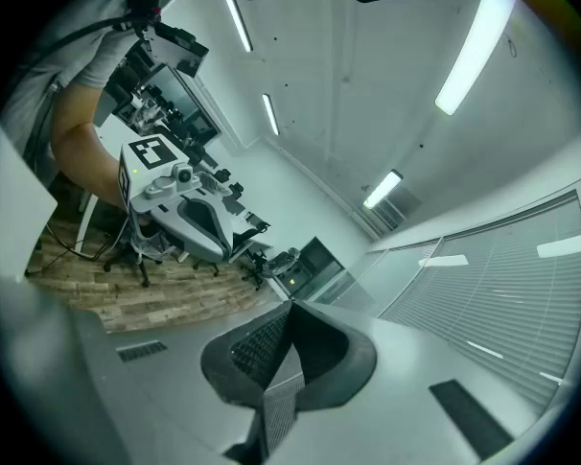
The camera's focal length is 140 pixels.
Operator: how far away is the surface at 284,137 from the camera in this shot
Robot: 448.6 centimetres from the camera.
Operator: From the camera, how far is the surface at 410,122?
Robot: That's 150.4 centimetres.
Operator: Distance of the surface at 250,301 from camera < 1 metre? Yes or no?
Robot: No.
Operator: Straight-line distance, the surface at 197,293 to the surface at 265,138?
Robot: ~520.1 centimetres
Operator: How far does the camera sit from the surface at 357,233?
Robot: It's roughly 381.4 centimetres from the lens.
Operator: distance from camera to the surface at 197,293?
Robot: The depth is 163.8 centimetres.
